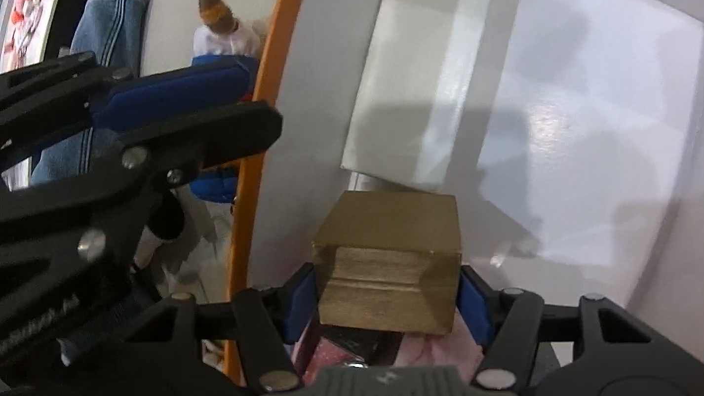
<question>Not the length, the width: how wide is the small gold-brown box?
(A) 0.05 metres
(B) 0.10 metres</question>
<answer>A</answer>
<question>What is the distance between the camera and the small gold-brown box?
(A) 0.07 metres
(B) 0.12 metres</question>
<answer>B</answer>
